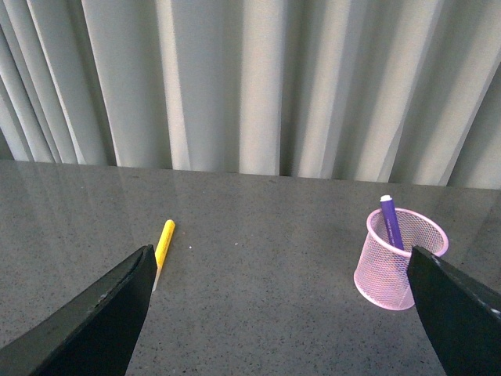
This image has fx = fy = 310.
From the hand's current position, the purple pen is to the right.
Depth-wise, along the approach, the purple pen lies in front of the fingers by 246 millimetres.
